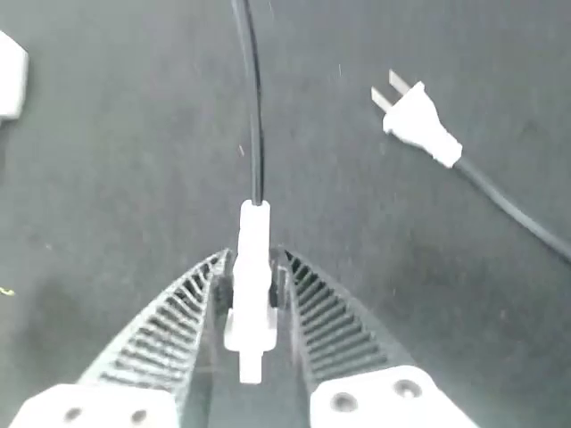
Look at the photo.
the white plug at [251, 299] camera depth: 12.3 cm
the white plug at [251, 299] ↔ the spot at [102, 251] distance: 14.0 cm
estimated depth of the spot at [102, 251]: 22.9 cm
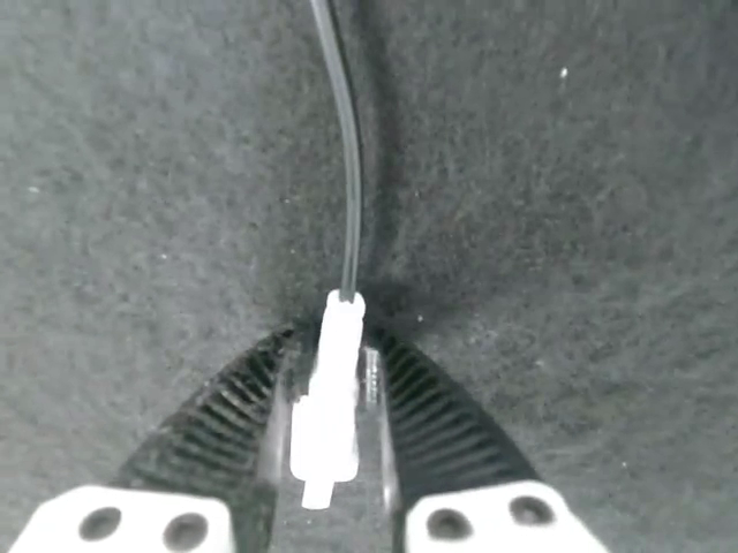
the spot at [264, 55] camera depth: 9.3 cm
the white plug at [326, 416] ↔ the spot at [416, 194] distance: 5.3 cm
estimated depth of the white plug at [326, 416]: 11.7 cm
